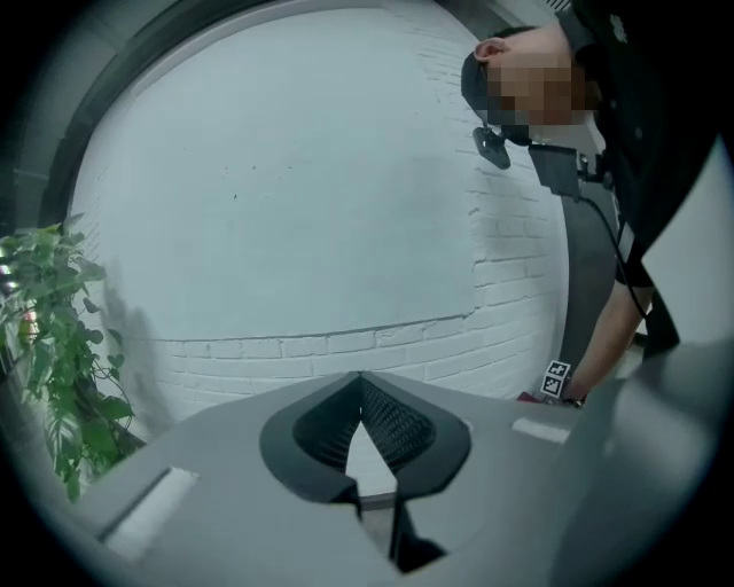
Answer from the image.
For this image, determine the depth of point column 427, row 369. (Unit: inches)
16.6 inches
For the log: distance between point column 454, row 292 and point column 427, row 369 (inches)?
8.4 inches
depth of point column 501, row 350
(Unit: inches)
16.7 inches
How far away from the viewer does point column 437, row 227 sit (inches)?
15.1 inches
Point column 348, row 138 is it farther from camera than point column 509, row 376? (Y/N)
N
How much distance separates the camera from point column 379, row 344 (inches)?
16.2 inches
distance from camera to point column 454, row 292 (inches)?
15.8 inches
